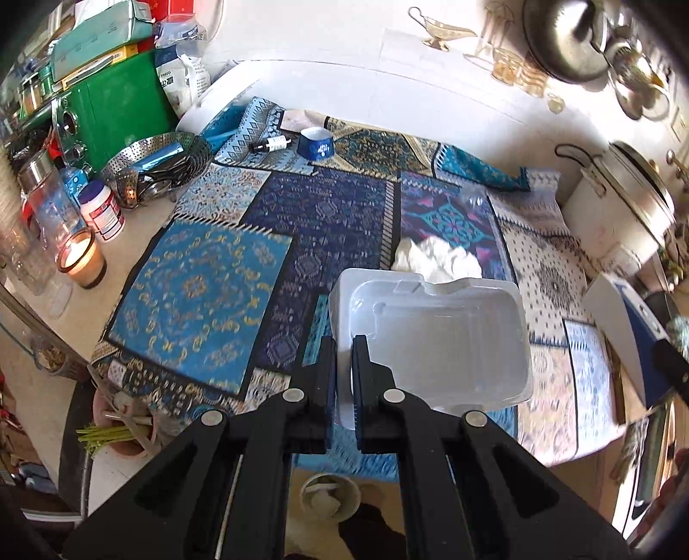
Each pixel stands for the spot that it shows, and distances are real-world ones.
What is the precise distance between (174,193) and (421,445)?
1.537 feet

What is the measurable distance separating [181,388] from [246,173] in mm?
350

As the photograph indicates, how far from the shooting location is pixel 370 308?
0.142m

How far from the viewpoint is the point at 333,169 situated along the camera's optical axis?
44.4 cm

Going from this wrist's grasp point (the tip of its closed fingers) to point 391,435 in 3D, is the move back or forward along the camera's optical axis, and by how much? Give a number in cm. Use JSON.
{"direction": "back", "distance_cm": 6.5}

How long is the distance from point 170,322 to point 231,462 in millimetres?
246

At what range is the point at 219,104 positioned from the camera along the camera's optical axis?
12.94 inches

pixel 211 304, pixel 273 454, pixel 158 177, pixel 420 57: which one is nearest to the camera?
pixel 273 454

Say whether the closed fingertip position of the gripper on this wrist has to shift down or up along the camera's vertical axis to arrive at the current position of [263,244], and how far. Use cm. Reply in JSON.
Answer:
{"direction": "up", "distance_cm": 7.8}

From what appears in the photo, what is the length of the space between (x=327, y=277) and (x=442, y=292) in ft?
0.613

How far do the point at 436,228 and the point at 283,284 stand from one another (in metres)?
0.246

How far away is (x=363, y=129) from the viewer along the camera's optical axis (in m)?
0.469

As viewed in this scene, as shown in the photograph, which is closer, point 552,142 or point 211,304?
point 211,304

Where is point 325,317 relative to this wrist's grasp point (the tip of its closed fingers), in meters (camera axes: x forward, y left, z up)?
(0.149, 0.021, -0.007)

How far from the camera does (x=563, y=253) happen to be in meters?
0.420

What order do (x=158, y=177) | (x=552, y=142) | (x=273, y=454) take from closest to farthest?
(x=273, y=454) < (x=158, y=177) < (x=552, y=142)

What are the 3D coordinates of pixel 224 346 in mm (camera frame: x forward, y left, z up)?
(244, 123, -69)

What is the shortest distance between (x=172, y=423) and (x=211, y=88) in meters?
0.459

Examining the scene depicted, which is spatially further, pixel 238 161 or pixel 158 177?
pixel 238 161

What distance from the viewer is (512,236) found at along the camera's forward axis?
0.421 m

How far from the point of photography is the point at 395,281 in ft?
0.428

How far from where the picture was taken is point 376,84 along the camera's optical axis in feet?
1.371

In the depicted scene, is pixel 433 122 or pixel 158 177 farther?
pixel 433 122

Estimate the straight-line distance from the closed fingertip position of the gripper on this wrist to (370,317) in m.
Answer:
0.022

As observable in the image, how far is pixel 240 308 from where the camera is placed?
27.1 centimetres

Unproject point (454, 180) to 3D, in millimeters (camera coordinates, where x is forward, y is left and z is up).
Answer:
(495, -227, 203)

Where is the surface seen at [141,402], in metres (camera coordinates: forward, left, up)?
(0.191, 0.211, -0.130)
